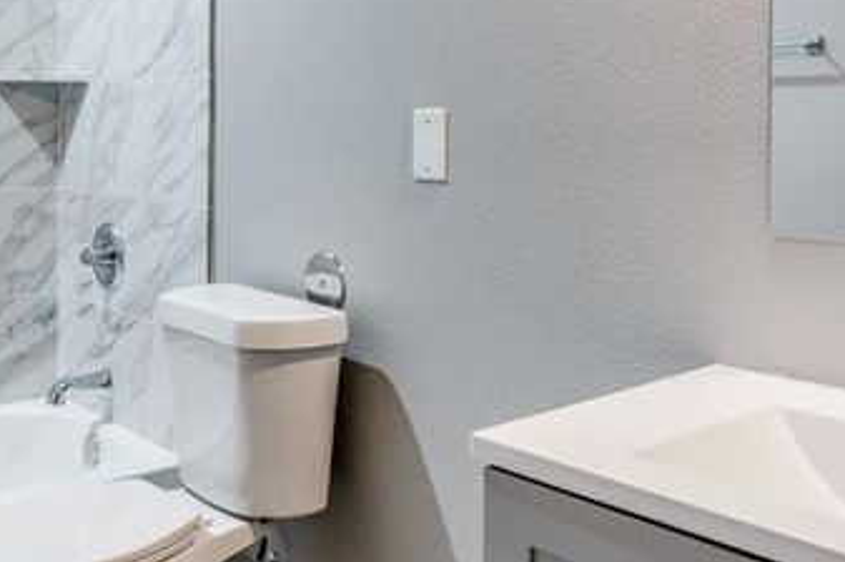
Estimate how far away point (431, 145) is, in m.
1.855
